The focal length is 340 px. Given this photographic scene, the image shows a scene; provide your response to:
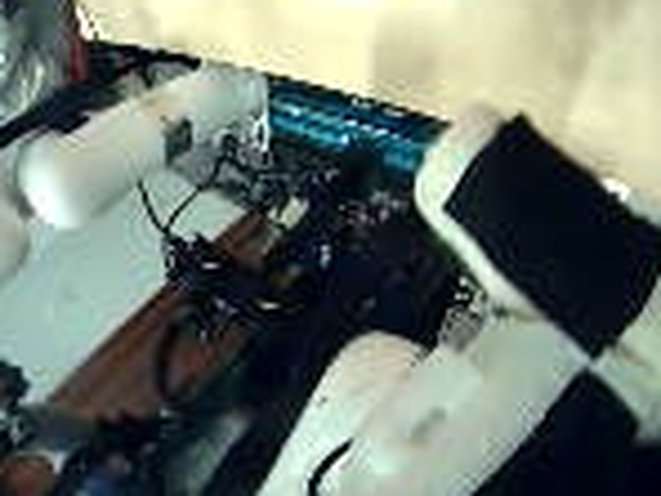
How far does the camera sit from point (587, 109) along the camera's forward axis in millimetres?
214

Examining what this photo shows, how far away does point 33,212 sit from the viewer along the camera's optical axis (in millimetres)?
299

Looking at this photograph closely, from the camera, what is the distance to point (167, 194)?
6.653 feet

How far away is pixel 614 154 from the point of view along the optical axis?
0.733ft

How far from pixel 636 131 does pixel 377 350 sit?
0.263 metres

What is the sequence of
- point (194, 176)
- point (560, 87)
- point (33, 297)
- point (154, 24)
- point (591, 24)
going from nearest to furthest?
1. point (591, 24)
2. point (560, 87)
3. point (154, 24)
4. point (33, 297)
5. point (194, 176)

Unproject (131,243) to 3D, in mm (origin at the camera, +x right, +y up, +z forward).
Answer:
(-1129, -11, 1766)

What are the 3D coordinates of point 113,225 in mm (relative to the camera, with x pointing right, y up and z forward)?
(-1310, 89, 1832)

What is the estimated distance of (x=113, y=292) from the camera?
5.111ft

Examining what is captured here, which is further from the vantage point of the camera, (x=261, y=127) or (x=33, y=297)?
(x=33, y=297)

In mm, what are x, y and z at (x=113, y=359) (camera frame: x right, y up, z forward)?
(-975, -548, 1374)

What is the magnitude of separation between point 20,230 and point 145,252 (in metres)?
1.590

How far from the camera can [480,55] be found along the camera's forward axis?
23.3 centimetres

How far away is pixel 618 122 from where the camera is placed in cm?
20.5

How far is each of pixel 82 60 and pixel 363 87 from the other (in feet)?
4.812

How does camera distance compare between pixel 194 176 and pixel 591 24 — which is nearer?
pixel 591 24

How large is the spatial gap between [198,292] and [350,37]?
27.0 cm

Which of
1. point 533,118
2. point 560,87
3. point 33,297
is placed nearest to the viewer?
point 560,87

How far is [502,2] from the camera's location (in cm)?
19.3

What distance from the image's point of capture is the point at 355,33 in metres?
0.275

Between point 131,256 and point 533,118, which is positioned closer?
point 533,118

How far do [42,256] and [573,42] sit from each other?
236.4 cm

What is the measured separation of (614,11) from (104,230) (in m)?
2.273
